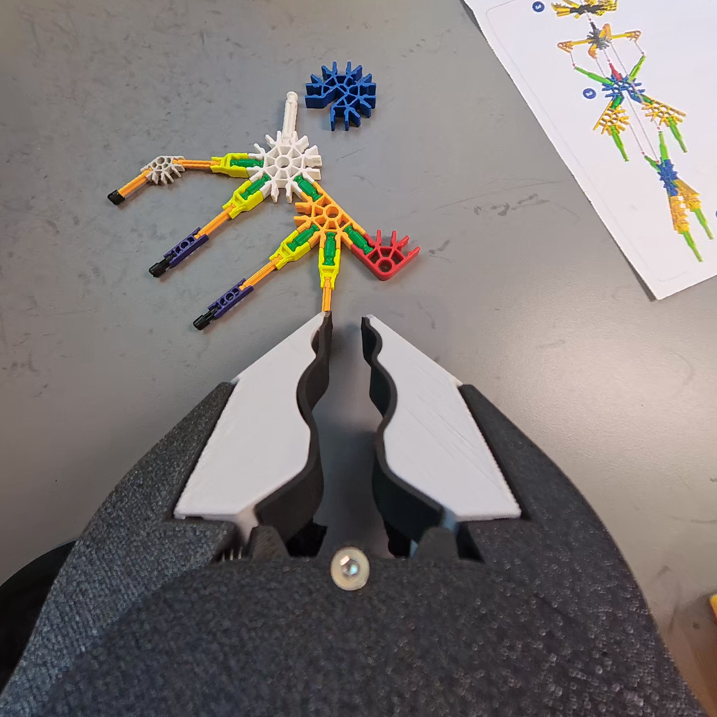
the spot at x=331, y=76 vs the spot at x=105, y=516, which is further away spot at x=331, y=76
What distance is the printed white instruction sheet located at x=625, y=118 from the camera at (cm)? 17.8
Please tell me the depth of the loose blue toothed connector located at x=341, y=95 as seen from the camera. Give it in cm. 17.6
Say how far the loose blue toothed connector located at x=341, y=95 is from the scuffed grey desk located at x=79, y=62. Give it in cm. 15.4
